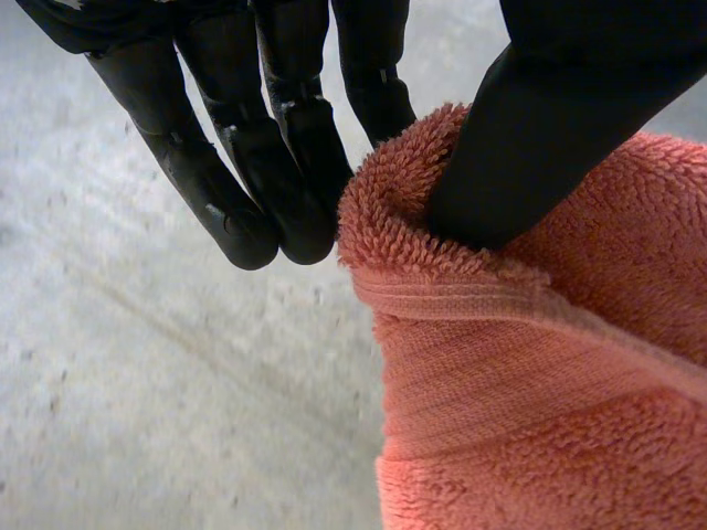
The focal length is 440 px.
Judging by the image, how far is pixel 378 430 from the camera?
64.3 cm

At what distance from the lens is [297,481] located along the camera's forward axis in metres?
0.594
